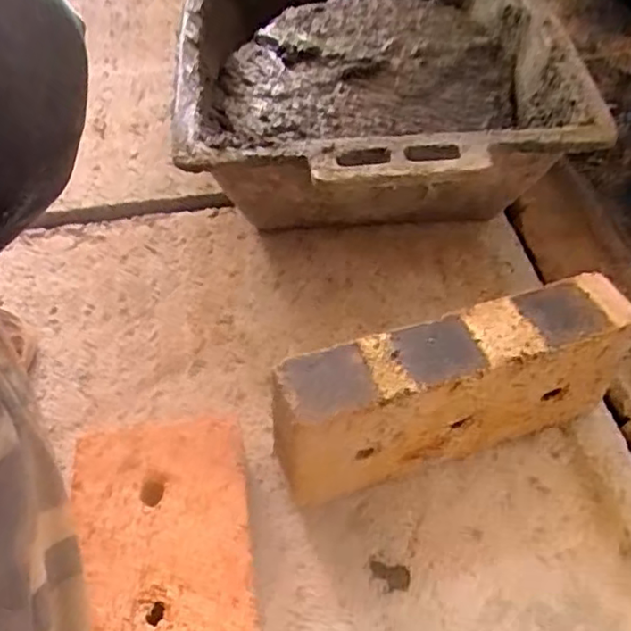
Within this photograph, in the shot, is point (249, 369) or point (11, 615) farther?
point (249, 369)

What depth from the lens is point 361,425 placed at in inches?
15.50

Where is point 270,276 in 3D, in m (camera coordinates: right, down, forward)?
(-0.042, -0.036, 0.605)

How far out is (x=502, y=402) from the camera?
1.432ft

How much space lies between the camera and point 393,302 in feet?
1.90

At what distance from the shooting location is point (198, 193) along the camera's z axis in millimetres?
678

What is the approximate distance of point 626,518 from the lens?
0.46m

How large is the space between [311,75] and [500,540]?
0.45m

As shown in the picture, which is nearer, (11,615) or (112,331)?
(11,615)

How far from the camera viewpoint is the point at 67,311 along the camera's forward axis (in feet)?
1.87

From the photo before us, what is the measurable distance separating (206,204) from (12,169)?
434mm

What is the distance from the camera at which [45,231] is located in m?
0.64

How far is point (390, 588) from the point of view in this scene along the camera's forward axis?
423 mm

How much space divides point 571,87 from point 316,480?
406 millimetres

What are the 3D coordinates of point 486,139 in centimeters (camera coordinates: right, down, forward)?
(13.3, -13.7, 51.6)

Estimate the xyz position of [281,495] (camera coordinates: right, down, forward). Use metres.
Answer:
(-0.024, 0.127, 0.462)

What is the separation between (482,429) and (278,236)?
0.28m

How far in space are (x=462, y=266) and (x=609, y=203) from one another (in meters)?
0.16

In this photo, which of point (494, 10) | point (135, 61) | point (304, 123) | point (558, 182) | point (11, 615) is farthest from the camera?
point (135, 61)

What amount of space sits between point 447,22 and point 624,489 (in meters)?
0.49

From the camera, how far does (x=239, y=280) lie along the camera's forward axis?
0.59 meters

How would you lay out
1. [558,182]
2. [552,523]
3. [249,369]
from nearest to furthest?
1. [552,523]
2. [249,369]
3. [558,182]

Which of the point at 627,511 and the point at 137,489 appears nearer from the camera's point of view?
the point at 137,489
